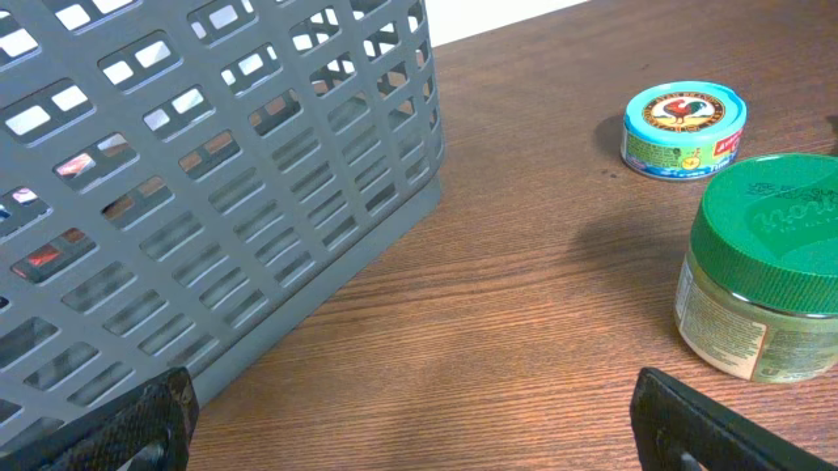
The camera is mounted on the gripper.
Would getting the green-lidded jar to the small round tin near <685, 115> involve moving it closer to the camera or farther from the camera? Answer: Farther.
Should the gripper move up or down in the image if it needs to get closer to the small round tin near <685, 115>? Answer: Up.
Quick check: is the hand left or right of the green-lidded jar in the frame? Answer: Left.
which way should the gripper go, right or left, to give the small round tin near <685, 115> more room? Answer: Left.
